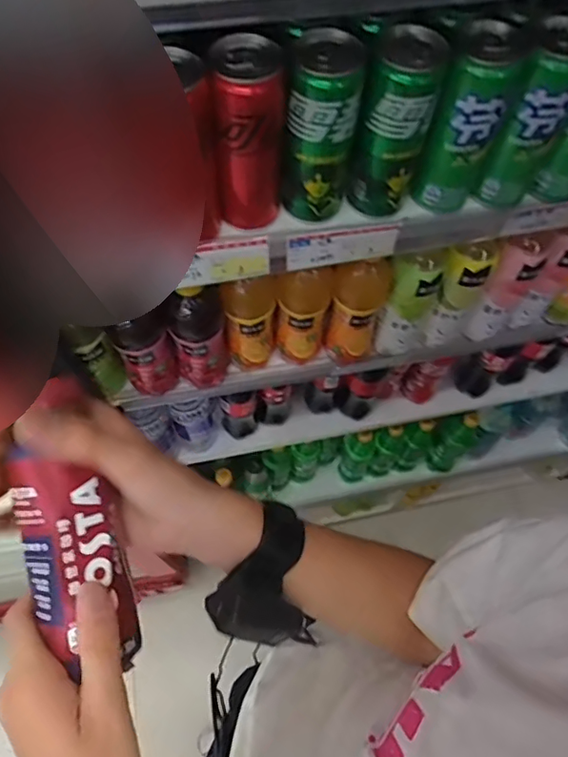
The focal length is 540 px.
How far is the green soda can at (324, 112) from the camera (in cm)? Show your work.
Edges: (331, 27), (315, 222)
True span: about 16.1 cm
Span in pixels = sqrt((331 - 315)^2 + (222 - 27)^2) = 196 px
Depth = focal length * true span / span in pixels = 540 * 16.1 / 196 = 44.4 cm
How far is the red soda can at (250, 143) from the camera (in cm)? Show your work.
Edges: (243, 32), (261, 227)
True span: about 15.9 cm
Span in pixels = sqrt((261 - 243)^2 + (227 - 32)^2) = 196 px
Depth = focal length * true span / span in pixels = 540 * 15.9 / 196 = 43.8 cm
